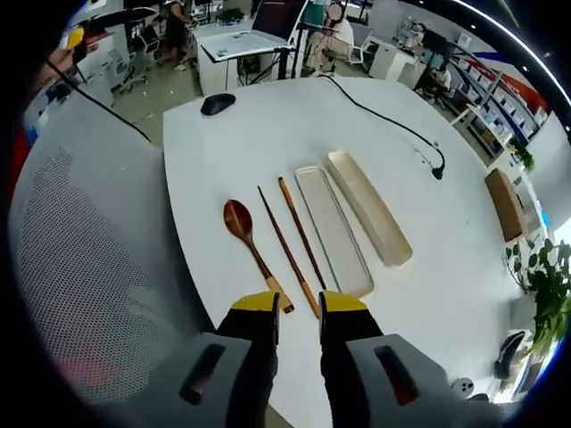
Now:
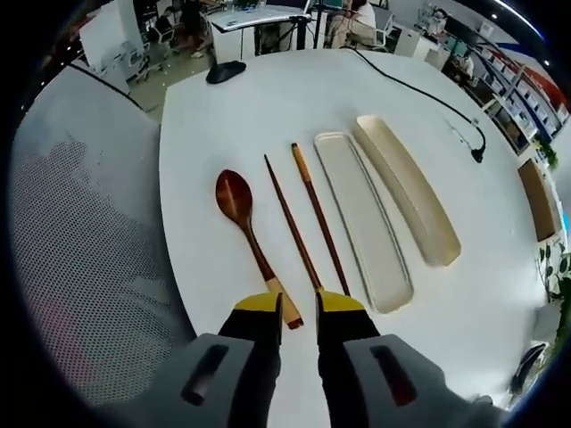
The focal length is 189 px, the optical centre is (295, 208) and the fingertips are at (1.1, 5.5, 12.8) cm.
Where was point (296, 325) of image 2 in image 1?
[289, 310]
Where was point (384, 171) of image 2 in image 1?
[351, 198]
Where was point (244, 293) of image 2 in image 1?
[244, 293]
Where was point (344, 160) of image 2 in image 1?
[319, 191]
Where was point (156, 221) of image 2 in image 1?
[164, 239]
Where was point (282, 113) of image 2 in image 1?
[268, 148]
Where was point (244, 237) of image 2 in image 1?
[247, 248]
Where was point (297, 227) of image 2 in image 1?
[286, 241]
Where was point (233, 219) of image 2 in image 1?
[238, 236]
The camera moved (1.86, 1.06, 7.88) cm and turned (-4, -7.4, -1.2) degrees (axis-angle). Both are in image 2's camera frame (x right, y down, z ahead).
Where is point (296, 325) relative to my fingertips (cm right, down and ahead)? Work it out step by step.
Same point in image 1: (289, 310)
Lens distortion: noticeable, but triangulation still works here
With the camera's turn undone = (289, 310) rotated by (4, 7.4, 1.2) degrees = (311, 294)
Shift in y = 294 - 325 = -31 px
Pixels from centre = 294 - 208 = 86 px
Depth = (focal length * move down - pixels from centre * move ahead) / shift = (189 * 1.06 - 86 * 7.88) / (-31) = (200.34 - 677.68) / (-31) = -477.34 / (-31) = 15.4 cm
Right of the camera ~ 0.1 cm
Down from the camera ~ 11.0 cm
Offset = (right, down, depth) - fingertips = (0.1, 11.0, 15.4) - (1.1, 5.5, 12.8) = (-1.0, 5.5, 2.6) cm
Is that point where the fingertips would close? no
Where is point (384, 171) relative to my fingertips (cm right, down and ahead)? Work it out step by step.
Same point in image 1: (351, 198)
Lens distortion: too large to triangulate
Depth by eye ~ 22.7 cm
Right of the camera ~ 11.9 cm
Down from the camera ~ -4.8 cm
Offset = (right, down, depth) - fingertips = (11.9, -4.8, 22.7) - (1.1, 5.5, 12.8) = (10.8, -10.3, 9.9) cm
Is that point where the fingertips would close? no
